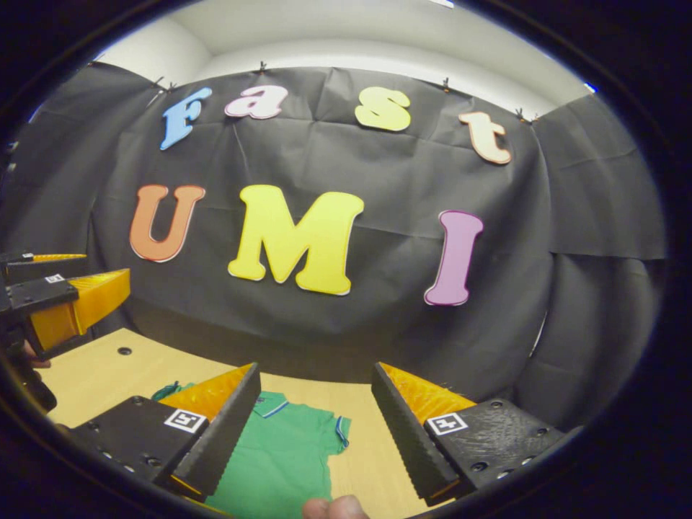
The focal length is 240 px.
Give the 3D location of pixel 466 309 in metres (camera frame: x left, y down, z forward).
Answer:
(-0.388, 0.174, 0.646)

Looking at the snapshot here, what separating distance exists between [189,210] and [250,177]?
0.222 metres

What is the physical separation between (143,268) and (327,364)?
2.325 feet

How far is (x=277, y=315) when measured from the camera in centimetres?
60.1

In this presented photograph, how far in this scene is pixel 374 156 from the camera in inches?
25.37

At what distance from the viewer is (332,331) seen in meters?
0.618

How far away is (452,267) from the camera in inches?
24.79

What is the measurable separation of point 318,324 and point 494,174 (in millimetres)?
825

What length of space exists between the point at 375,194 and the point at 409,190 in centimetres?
10.7

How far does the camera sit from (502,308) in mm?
644

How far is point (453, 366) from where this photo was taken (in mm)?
647

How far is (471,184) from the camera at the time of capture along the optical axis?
25.53 inches

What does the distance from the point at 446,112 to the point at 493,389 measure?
3.929ft

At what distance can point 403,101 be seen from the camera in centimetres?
65.9

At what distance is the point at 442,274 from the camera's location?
62.9 cm

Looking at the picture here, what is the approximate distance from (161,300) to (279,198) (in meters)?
0.533

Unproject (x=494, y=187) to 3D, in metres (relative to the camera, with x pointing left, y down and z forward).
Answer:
(-0.521, -0.283, 0.642)

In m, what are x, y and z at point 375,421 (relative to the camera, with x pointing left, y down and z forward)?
(-0.095, 0.487, 0.471)

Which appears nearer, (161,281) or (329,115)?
(161,281)
